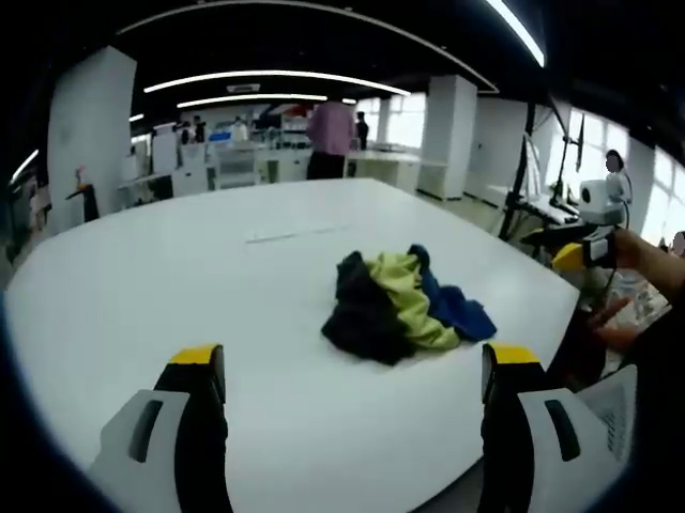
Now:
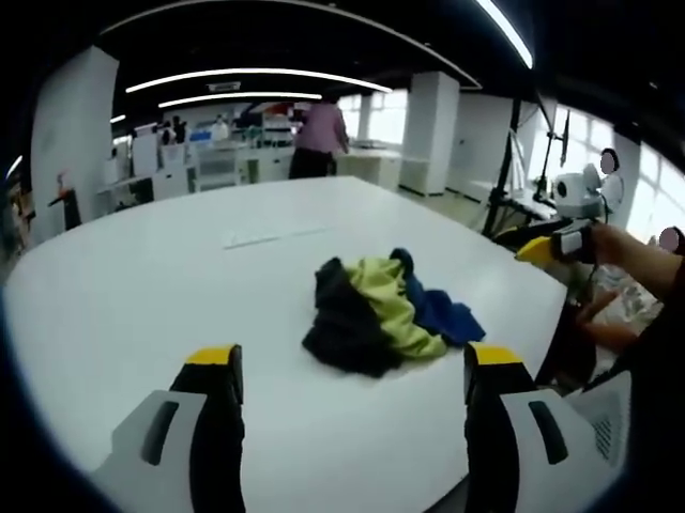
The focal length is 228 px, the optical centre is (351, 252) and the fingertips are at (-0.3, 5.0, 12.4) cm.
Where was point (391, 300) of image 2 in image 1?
[407, 292]
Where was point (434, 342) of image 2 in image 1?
[446, 334]
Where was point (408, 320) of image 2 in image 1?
[423, 310]
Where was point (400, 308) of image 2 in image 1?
[416, 299]
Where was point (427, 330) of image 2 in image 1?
[441, 322]
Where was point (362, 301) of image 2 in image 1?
[380, 292]
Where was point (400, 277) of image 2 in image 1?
[417, 272]
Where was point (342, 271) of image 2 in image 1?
[362, 264]
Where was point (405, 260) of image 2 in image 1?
[421, 256]
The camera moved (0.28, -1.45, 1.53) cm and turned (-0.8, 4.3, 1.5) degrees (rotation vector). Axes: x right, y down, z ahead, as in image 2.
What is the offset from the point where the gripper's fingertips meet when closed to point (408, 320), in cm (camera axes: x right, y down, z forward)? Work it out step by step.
In image 1: (423, 310)
Lens distortion: small
With the camera's turn undone = (423, 310) rotated by (0.8, -4.3, -1.5) degrees = (406, 304)
Parallax in y = 304 − 320 = -16 px
Pixels from centre = 304 − 252 = 52 px
Depth = (focal length × move down − pixels from centre × move ahead) ÷ parallax = (228 × (-1.45) − 52 × 1.53) ÷ (-16) = (-330.6 − 79.56) ÷ (-16) = -410.16 ÷ (-16) = 25.6 cm
Right of the camera ≈ 6.7 cm
Down from the camera ≈ 8.0 cm
Offset = (right, down, depth) − fingertips = (6.7, 8.0, 25.6) − (-0.3, 5.0, 12.4) = (7.0, 3.0, 13.2) cm
Would the fingertips close on that exact spot? no
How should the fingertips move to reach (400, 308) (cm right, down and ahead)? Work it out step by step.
In image 1: (416, 299)
Lens distortion: small
With the camera's turn undone = (416, 299) rotated by (0.8, -4.3, -1.5) degrees = (399, 293)
Parallax in y = 293 − 308 = -15 px
Pixels from centre = 293 − 252 = 41 px
Depth = (focal length × move down − pixels from centre × move ahead) ÷ parallax = (228 × (-1.45) − 41 × 1.53) ÷ (-15) = (-330.6 − 62.73) ÷ (-15) = -393.33 ÷ (-15) = 26.2 cm
Right of the camera ≈ 5.9 cm
Down from the camera ≈ 6.6 cm
Offset = (right, down, depth) − fingertips = (5.9, 6.6, 26.2) − (-0.3, 5.0, 12.4) = (6.2, 1.6, 13.8) cm
Would the fingertips close on that exact spot? no
